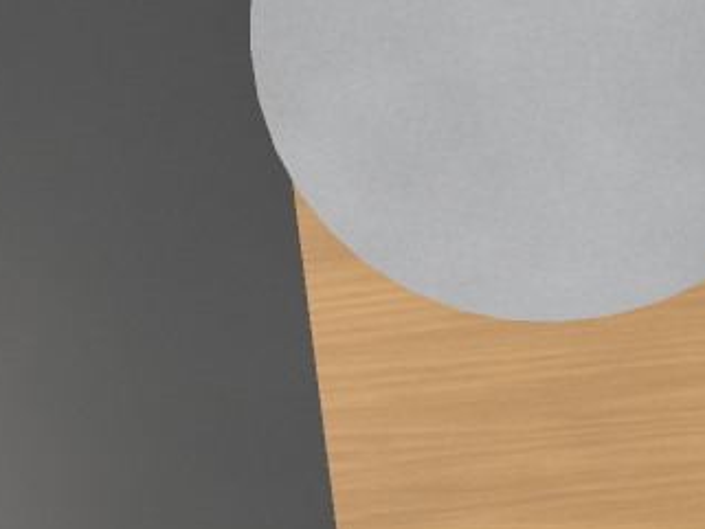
Pixel <328, 464> has a depth from the camera of 20 cm.
The coaster located at <563, 80> has a depth from the camera of 18 cm.
Pixel <585, 459> has a depth from the camera of 20 cm.
Pixel <670, 5> has a depth from the camera of 17 cm.
Pixel <3, 121> has a depth from the camera of 18 cm.
Pixel <299, 505> has a depth from the camera of 20 cm.
The distance between the camera and pixel <552, 192> comes out to 18 cm.
